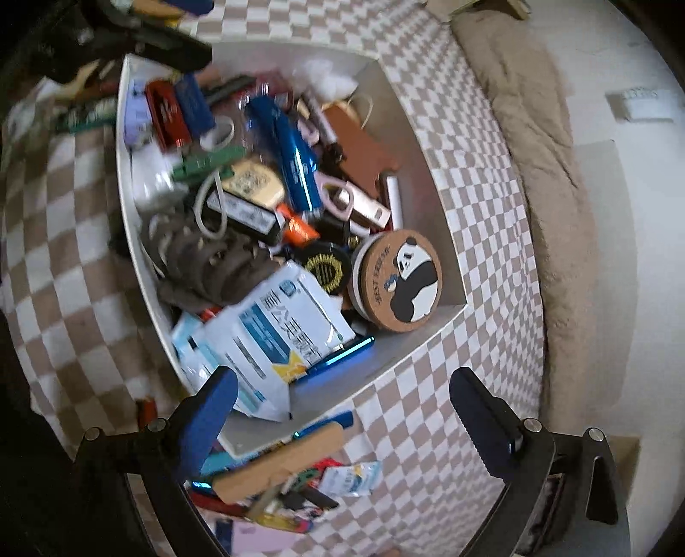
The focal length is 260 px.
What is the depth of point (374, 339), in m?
0.25
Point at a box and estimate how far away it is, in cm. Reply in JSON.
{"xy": [243, 434], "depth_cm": 15.5}
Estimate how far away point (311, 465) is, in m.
0.26
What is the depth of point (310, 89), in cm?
20.3
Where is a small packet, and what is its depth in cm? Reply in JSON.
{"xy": [355, 480], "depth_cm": 29.5}
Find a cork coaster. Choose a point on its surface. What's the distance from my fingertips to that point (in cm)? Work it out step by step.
Where the fingertips would meet: pixel (347, 367), depth: about 12.9 cm
Cork coaster: pixel (400, 281), depth: about 23.7 cm
Ahead = object depth - fingertip depth = 23.7 - 12.9 = 10.8 cm
Right of the fingertips: about 5.0 cm
Down from the fingertips: about -4.9 cm
Total distance = sqrt(ahead^2 + right^2 + down^2) = sqrt(10.8^2 + 5.0^2 + (-4.9)^2) = 12.9 cm
